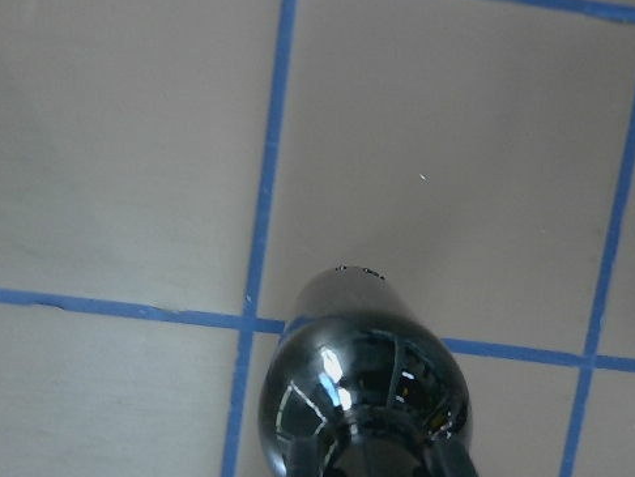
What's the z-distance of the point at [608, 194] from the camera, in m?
0.412

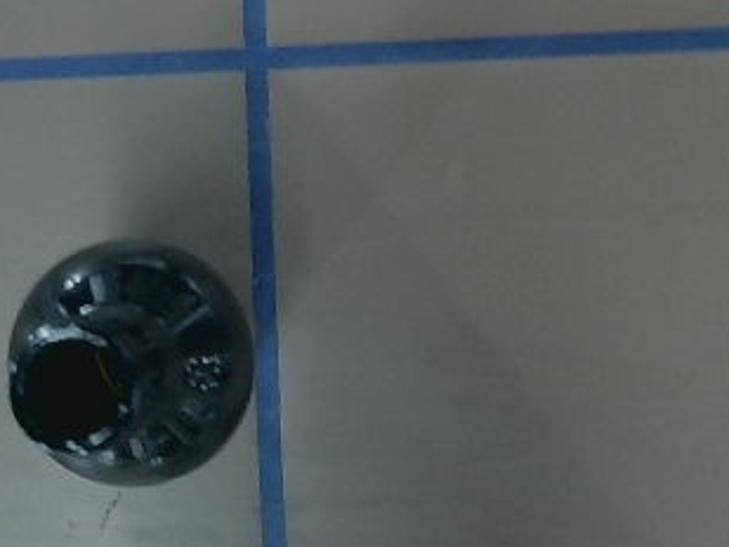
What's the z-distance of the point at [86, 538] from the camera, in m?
0.455

